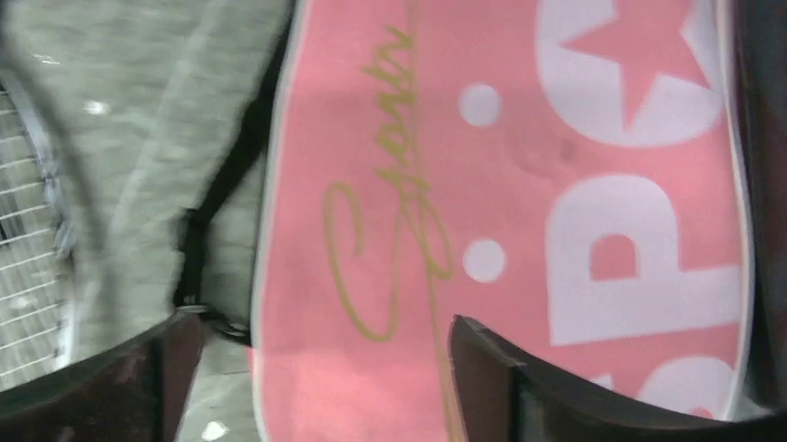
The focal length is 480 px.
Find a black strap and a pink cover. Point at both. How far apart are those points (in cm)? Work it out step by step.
Black strap: at (251, 144), depth ≈ 22.5 cm
Pink cover: at (507, 188), depth ≈ 21.1 cm
Difference across the image ≈ 11.7 cm
Depth difference = 22.5 - 21.1 = 1.4 cm
Total distance = √(difference across the image² + depth difference²) = √(11.7² + 1.4²) = 11.8 cm
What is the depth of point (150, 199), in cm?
22.2
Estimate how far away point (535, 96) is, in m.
0.208
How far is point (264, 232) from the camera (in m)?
0.202
